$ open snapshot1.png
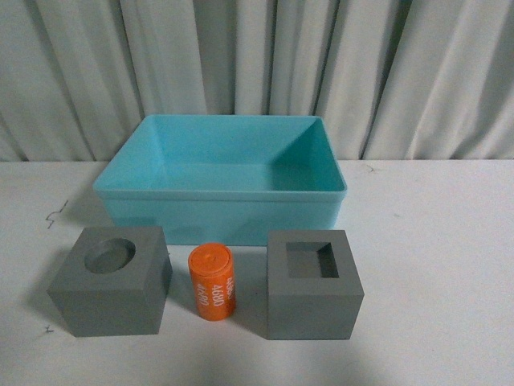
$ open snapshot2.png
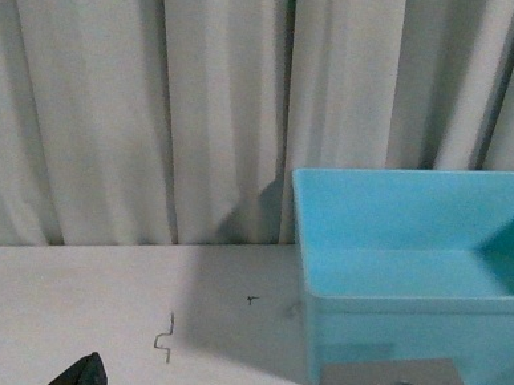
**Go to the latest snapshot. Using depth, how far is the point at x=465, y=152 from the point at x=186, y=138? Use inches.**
approx. 12.0 in

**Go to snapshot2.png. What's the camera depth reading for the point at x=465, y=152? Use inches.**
approx. 23.2 in

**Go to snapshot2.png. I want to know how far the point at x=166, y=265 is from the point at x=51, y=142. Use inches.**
approx. 7.0 in

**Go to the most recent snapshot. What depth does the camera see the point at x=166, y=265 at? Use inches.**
approx. 23.3 in

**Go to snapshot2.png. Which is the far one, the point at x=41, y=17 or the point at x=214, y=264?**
the point at x=214, y=264

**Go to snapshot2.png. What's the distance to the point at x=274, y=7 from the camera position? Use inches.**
approx. 20.0 in

